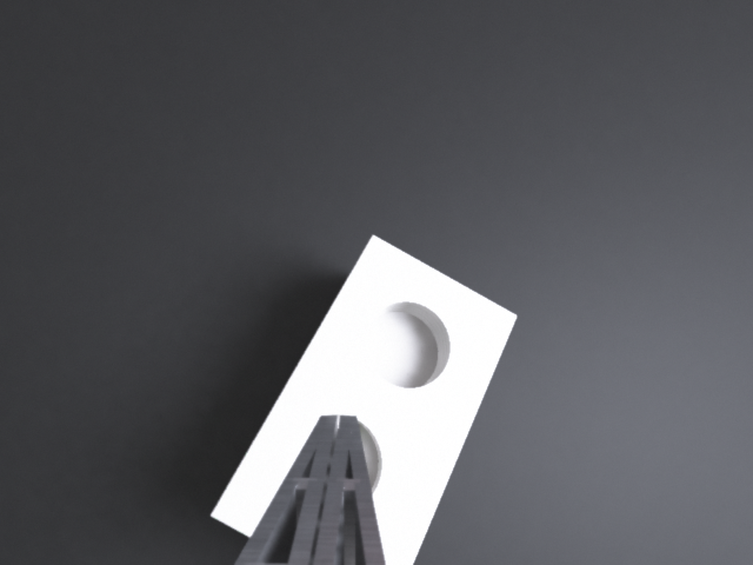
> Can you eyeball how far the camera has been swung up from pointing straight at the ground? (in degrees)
about 20 degrees
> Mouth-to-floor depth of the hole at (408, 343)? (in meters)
about 0.02 m
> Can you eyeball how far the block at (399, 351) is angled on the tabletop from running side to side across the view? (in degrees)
about 63 degrees
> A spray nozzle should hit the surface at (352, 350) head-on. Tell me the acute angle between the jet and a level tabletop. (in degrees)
about 90 degrees
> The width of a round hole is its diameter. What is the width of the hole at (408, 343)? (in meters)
about 0.04 m
